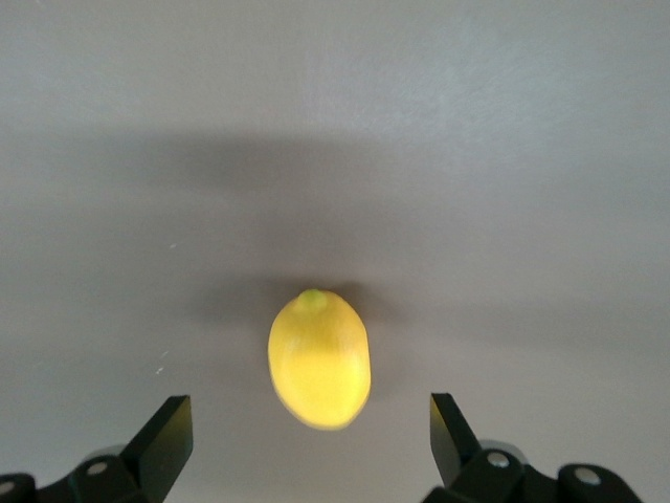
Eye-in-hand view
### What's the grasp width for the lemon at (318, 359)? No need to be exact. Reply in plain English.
0.06 m, roughly.

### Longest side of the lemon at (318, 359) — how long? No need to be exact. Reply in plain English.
That's around 0.09 m.

